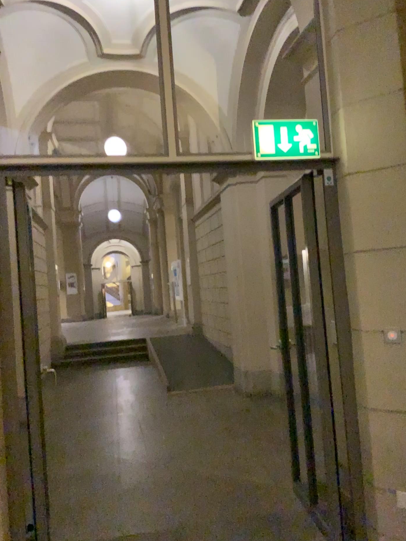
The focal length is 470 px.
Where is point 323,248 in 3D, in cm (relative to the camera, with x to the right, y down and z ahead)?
(67, -12, 261)

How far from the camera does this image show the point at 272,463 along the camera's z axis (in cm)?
378

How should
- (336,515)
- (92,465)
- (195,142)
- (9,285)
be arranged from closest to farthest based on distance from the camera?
(9,285) < (195,142) < (336,515) < (92,465)

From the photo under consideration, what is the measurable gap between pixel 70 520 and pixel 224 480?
1111 millimetres

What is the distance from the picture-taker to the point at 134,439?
459 cm

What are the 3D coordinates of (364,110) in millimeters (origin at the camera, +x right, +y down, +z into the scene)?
(819, -813, 2367)

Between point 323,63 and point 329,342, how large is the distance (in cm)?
152

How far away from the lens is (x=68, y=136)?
235 centimetres

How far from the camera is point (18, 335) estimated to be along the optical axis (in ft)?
7.45

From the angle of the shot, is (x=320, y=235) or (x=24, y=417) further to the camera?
(x=320, y=235)

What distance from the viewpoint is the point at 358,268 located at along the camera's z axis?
2456 millimetres

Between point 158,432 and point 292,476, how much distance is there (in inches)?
73.2

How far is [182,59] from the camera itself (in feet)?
8.16

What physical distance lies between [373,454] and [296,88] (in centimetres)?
230

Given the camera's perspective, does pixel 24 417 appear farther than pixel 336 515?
No

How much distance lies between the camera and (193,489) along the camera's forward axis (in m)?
3.42

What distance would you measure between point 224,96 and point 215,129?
0.19 m

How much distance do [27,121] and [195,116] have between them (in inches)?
33.8

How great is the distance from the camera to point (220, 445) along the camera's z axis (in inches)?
167

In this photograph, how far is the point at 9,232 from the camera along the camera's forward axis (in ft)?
7.53

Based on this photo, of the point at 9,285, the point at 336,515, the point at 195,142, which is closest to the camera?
the point at 9,285

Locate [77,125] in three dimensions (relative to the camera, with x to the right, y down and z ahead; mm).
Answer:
(-638, -737, 2363)

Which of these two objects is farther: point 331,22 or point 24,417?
point 331,22
